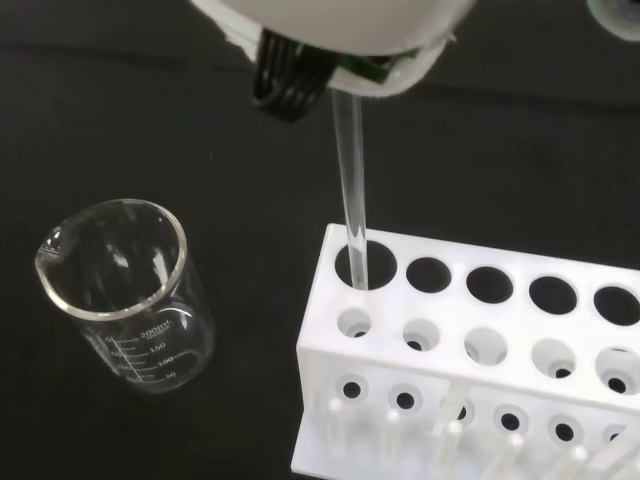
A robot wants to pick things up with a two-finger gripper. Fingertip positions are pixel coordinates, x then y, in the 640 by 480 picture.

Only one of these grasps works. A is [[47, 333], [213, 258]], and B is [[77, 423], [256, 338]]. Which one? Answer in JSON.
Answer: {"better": "A", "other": "misses"}

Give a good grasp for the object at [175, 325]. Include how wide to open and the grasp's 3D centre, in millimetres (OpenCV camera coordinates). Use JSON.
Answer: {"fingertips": [[43, 330], [209, 246]], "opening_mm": 90, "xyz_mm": [-99, 24, 315]}

